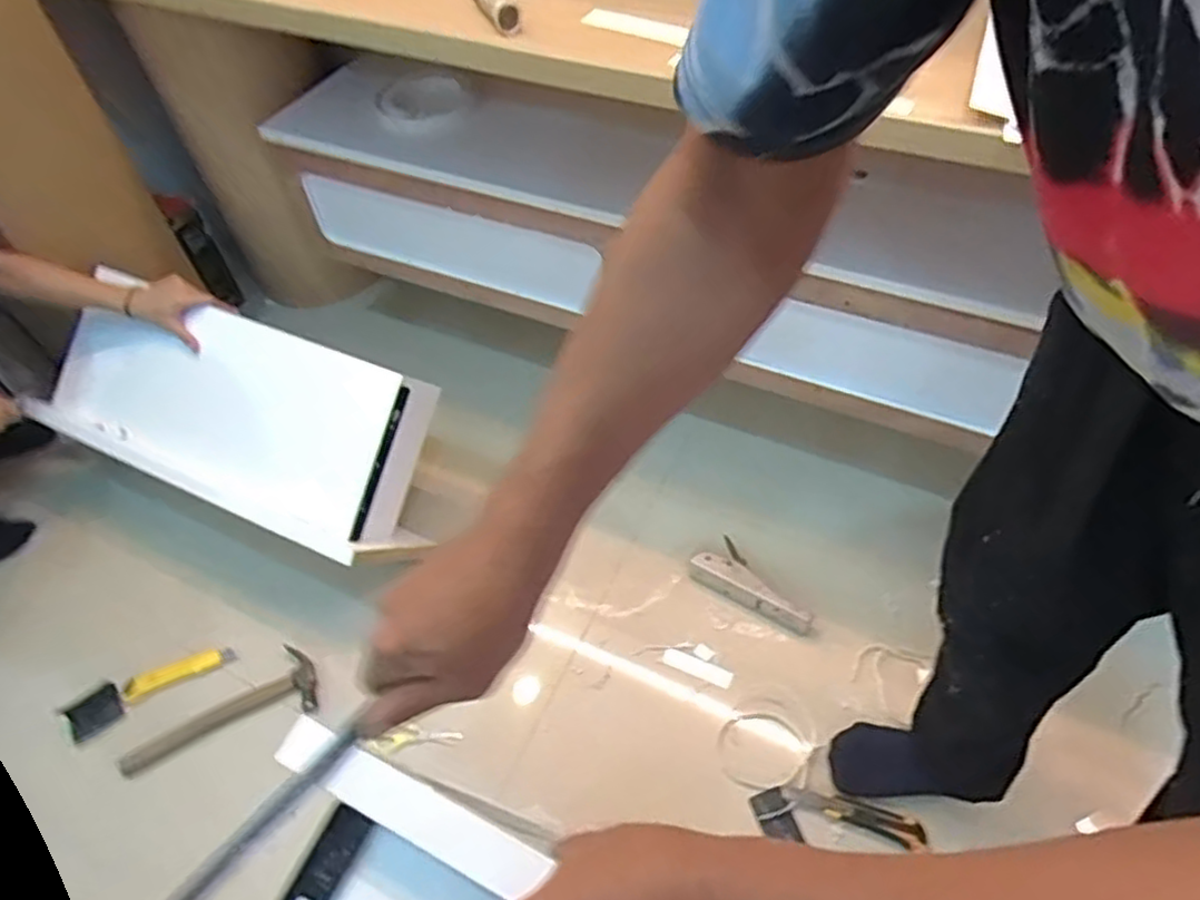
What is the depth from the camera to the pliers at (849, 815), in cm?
98.6
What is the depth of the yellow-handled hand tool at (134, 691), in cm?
113.3
